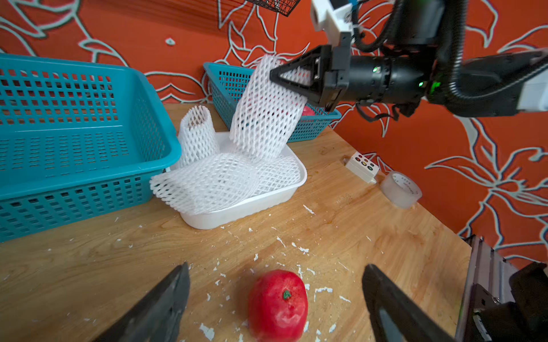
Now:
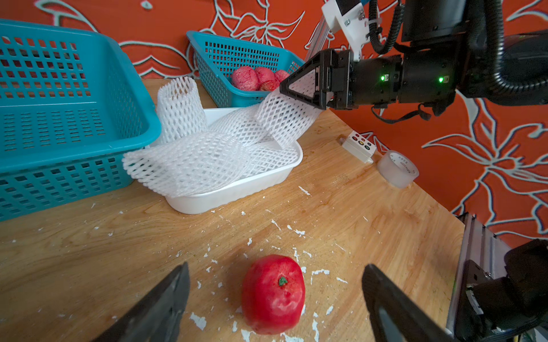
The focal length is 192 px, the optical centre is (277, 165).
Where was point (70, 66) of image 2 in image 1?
[104, 95]
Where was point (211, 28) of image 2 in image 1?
[224, 59]
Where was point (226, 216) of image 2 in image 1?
[234, 232]
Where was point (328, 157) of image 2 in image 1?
[332, 177]
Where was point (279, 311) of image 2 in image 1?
[283, 323]
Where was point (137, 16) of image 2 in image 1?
[162, 51]
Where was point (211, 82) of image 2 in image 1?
[222, 106]
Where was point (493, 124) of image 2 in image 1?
[493, 147]
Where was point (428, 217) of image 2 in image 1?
[433, 239]
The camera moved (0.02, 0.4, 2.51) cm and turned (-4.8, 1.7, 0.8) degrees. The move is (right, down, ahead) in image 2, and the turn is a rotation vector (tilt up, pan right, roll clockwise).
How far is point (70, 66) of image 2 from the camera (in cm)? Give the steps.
In image 1: (104, 95)
Lens distortion: small, but non-square pixels can throw off triangulation
Estimated depth ≈ 30.9 cm
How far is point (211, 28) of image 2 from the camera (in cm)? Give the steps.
In image 1: (224, 59)
Lens distortion: small, but non-square pixels can throw off triangulation
Estimated depth ≈ 50.7 cm
